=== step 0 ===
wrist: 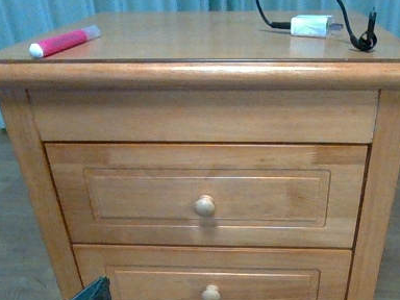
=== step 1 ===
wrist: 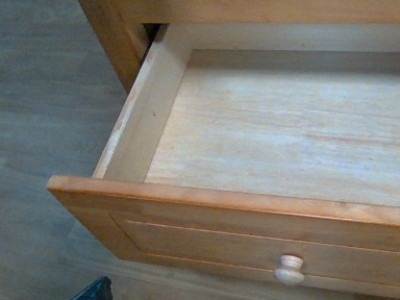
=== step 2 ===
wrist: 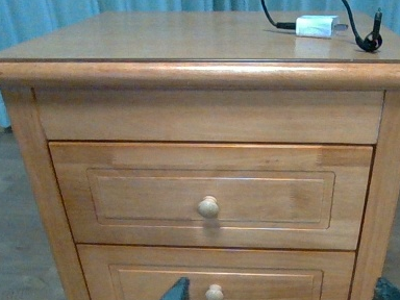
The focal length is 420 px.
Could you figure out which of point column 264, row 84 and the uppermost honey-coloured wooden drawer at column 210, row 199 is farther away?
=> My answer is the uppermost honey-coloured wooden drawer at column 210, row 199.
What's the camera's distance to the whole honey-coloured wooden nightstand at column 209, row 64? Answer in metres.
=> I'd say 0.432 m.
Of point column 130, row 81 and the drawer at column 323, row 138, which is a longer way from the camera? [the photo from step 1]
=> point column 130, row 81
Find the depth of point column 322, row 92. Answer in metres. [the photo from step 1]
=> Somewhere near 0.447 m.
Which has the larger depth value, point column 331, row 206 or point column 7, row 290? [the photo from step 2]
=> I think point column 7, row 290.
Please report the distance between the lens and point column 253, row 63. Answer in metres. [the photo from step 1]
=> Roughly 0.492 m from the viewpoint.
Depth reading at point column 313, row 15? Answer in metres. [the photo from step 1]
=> Somewhere near 0.365 m.
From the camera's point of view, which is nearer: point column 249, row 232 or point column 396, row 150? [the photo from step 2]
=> It's point column 396, row 150.
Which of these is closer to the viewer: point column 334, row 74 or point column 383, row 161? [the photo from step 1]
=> Point column 383, row 161 is in front.
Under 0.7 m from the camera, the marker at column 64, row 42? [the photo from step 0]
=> yes
